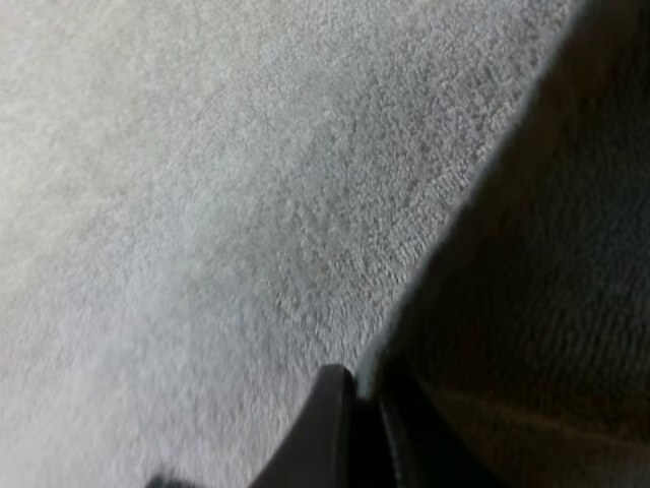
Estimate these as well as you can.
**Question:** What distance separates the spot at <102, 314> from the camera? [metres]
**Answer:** Around 0.318 m

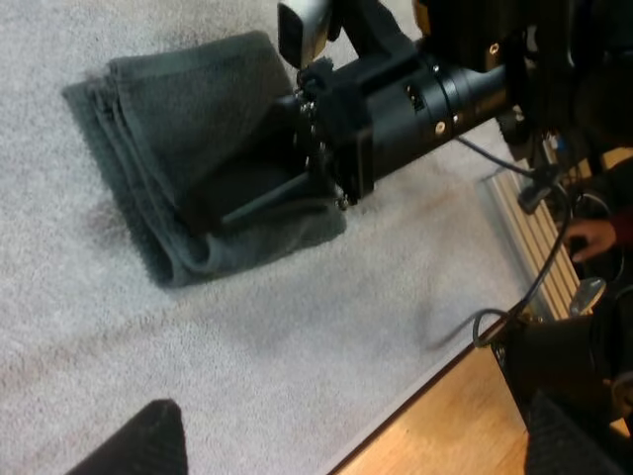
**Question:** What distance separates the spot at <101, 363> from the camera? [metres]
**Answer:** Around 0.319 m

